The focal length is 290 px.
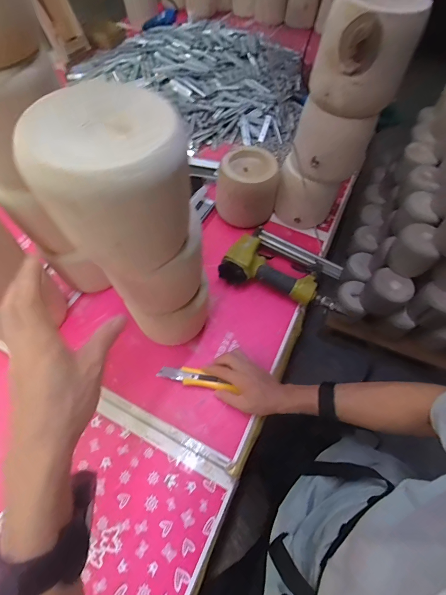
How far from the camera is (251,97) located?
0.891 meters

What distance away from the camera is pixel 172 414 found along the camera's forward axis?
1.593ft

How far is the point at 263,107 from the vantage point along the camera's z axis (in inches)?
35.13

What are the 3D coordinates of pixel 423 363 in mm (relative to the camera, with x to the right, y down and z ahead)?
(733, 241, 1062)

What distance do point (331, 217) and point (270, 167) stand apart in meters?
0.211

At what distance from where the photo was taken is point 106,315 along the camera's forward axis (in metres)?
0.567

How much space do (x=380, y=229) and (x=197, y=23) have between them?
1.058m

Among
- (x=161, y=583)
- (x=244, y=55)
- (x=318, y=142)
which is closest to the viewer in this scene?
(x=161, y=583)

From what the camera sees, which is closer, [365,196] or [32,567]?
[32,567]

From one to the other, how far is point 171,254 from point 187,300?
13.3cm

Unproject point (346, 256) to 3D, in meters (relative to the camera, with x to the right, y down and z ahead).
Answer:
(0.585, -0.195, 1.376)

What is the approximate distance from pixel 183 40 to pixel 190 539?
4.447 ft

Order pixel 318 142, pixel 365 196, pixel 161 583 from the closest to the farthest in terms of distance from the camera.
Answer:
pixel 161 583, pixel 318 142, pixel 365 196

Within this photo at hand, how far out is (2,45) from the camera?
26.5 cm

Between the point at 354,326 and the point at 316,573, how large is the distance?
0.974 metres

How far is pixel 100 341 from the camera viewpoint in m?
0.259

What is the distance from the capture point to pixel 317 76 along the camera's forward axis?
475 millimetres

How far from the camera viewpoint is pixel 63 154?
0.209 m

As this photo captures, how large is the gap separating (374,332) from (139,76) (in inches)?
49.73

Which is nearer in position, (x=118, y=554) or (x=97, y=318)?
(x=118, y=554)

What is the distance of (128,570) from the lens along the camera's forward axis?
38.9 cm

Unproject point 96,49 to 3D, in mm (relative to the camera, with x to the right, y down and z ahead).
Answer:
(-512, -999, 1172)

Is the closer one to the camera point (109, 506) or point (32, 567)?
point (32, 567)
